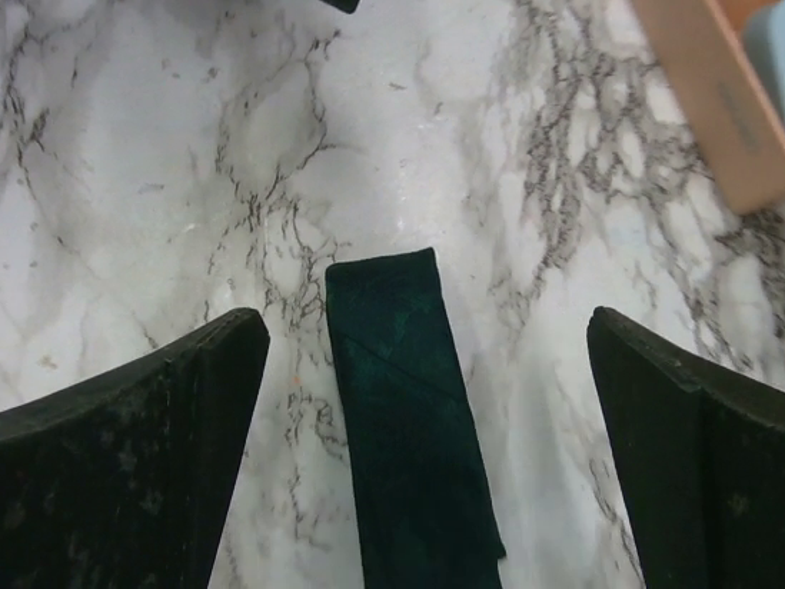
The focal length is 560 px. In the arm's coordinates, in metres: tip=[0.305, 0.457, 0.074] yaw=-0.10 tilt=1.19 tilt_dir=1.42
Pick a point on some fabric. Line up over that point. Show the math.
Fabric: at (429, 535)
Going straight down, the gripper lands at: (420, 331)
Error right in the image ≈ 0.004 m
Error up in the image ≈ -0.057 m
Image right, in the arm's axes = (cos(yaw), sin(yaw)) = (cos(-0.10), sin(-0.10)) = (0.995, -0.100)
Image up, in the arm's axes = (-sin(yaw), cos(yaw)) = (0.100, 0.995)
Move = error right × image right + error up × image up = 0.004 × (0.995, -0.100) + (-0.057) × (0.100, 0.995) = (-0.002, -0.057) m
New position = tip + move = (0.305, 0.457) + (-0.002, -0.057) = (0.303, 0.400) m
Length of the move = √((-0.002)² + (-0.057)²) = 0.057 m
Lined up to begin with (within 0.02 m)? 0.057 ≥ 0.02, so no
